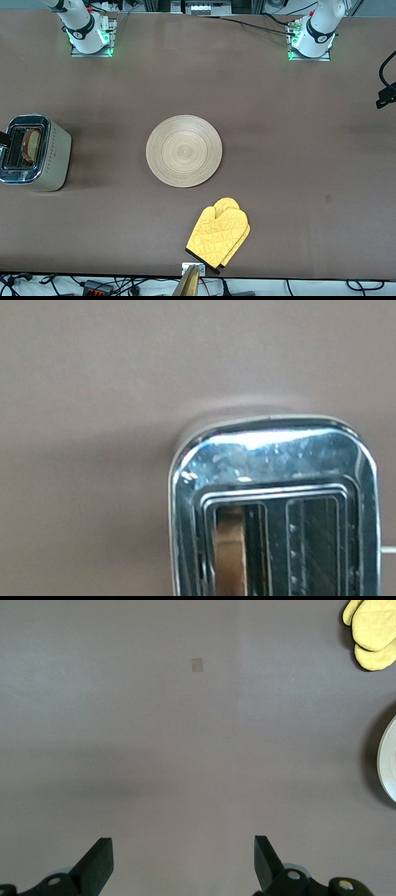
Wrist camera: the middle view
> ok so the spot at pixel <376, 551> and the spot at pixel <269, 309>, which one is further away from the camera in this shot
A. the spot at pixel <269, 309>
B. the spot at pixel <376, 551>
A.
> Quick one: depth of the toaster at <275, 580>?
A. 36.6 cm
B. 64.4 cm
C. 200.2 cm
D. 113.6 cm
A.
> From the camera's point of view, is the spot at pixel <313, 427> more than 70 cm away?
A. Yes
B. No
B.
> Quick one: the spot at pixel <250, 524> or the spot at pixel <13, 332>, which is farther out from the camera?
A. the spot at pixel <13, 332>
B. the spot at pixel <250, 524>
A.
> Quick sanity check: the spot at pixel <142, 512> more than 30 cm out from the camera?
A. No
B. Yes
B.
